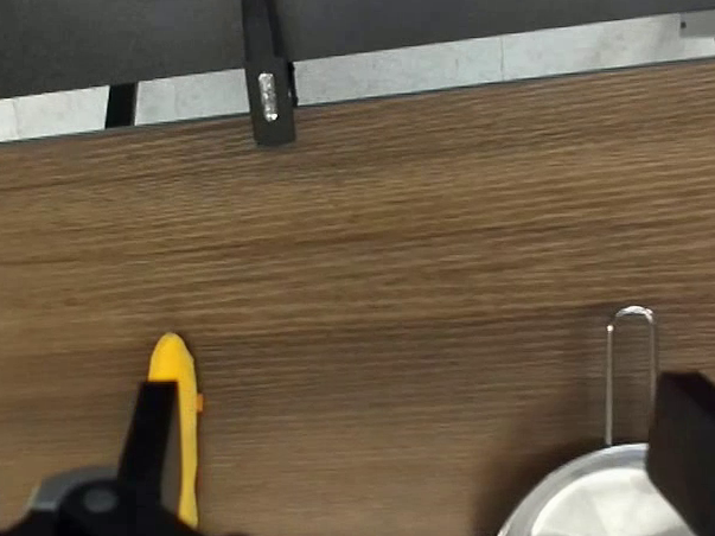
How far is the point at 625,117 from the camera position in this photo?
0.40 metres

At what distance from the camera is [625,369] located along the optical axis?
0.45 m

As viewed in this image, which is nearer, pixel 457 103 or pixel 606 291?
pixel 457 103

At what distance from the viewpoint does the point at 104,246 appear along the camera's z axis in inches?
16.25

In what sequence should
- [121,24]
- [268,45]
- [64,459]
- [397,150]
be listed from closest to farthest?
[268,45], [121,24], [397,150], [64,459]

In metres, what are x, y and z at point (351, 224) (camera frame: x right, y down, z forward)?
(-0.003, -0.020, 0.415)

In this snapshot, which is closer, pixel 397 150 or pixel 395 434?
pixel 397 150

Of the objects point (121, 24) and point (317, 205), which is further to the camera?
point (317, 205)

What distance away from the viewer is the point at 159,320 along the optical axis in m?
0.43

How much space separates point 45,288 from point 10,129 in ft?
2.37

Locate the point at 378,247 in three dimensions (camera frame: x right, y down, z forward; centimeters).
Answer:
(1.0, -1.0, 41.9)

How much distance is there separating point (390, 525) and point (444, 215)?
17.3 cm

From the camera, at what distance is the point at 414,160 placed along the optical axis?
1.334 ft

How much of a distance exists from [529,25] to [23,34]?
217 mm

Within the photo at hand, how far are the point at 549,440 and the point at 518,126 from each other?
16.4cm

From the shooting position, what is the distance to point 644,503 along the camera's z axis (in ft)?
1.49

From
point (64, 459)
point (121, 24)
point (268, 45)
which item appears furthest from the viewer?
point (64, 459)

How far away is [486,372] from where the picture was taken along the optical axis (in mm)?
443

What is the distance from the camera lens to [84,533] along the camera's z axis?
10.4cm

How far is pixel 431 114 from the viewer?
1.310 ft

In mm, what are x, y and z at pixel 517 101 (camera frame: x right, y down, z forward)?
(70, -74, 399)

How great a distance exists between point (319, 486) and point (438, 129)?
0.642 feet

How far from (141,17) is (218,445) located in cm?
21.6
